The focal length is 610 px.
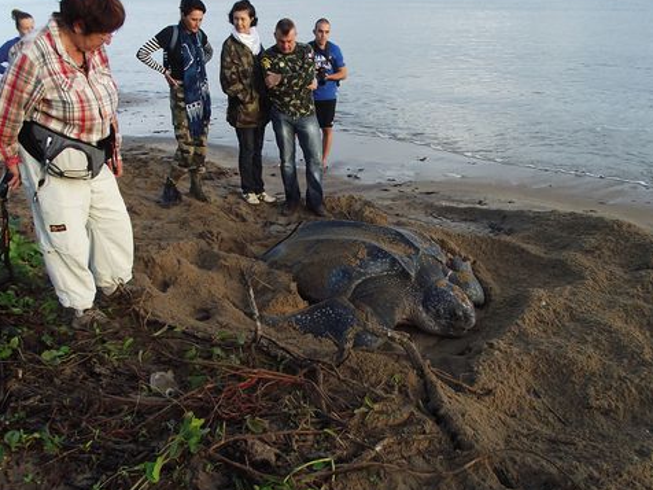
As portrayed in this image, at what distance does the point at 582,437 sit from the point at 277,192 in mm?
4359

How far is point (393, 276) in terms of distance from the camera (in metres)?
3.76

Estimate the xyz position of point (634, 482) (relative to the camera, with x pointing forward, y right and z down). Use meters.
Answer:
(2.30, 1.14, 0.88)

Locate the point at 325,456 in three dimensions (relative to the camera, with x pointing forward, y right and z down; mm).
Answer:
(2196, -3, 770)

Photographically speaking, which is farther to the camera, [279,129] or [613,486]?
[279,129]

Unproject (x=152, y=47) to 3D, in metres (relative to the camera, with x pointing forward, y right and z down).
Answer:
(5.09, -1.46, -1.66)

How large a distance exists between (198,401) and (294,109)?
3.41m

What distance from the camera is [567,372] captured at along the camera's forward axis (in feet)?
10.0

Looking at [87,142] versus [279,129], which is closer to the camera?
[87,142]

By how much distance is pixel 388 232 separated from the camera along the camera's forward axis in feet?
13.6

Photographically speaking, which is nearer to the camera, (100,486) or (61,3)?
(100,486)

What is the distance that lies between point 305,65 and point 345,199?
1.28 m

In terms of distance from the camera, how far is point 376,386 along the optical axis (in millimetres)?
2744

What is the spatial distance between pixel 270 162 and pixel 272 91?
2555 millimetres

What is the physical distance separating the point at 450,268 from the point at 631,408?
1.53 m

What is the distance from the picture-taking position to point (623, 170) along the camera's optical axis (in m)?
7.57

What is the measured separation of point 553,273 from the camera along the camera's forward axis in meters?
4.33

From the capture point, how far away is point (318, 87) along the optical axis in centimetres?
604

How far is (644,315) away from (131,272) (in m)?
2.93

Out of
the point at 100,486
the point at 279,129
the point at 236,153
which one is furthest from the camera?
the point at 236,153

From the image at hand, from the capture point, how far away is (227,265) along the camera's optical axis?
4026 millimetres

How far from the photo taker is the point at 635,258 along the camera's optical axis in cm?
447

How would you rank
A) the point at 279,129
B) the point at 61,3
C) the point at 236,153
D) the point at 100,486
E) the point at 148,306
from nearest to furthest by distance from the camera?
the point at 100,486 < the point at 61,3 < the point at 148,306 < the point at 279,129 < the point at 236,153
